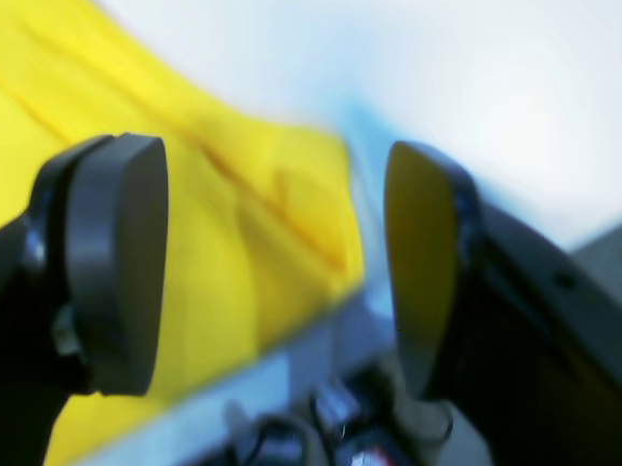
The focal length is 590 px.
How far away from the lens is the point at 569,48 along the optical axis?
0.156m

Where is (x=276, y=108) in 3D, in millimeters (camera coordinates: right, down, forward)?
(-10, -36, 173)

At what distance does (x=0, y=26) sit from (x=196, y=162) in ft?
0.255

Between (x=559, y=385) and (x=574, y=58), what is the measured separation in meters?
0.113

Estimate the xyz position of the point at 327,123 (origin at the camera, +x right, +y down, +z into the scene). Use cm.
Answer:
(0.4, -3.1, 17.1)

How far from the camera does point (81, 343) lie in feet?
0.292

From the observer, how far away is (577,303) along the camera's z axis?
0.074m

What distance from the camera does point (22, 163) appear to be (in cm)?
18.8

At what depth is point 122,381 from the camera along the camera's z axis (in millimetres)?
96

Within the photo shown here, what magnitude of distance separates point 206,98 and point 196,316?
0.068m

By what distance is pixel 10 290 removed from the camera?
77 mm

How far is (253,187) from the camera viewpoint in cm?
17.8

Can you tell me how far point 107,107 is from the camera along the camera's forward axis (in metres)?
0.181

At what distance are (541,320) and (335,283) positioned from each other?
0.108 metres

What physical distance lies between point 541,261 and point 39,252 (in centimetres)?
6.9

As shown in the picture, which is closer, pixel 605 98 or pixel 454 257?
pixel 454 257

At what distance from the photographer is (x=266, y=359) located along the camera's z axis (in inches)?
7.45

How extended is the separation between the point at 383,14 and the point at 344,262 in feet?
0.231

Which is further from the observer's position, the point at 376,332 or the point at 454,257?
the point at 376,332

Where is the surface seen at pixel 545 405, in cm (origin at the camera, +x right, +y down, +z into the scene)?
(2.8, 2.1, 7.4)
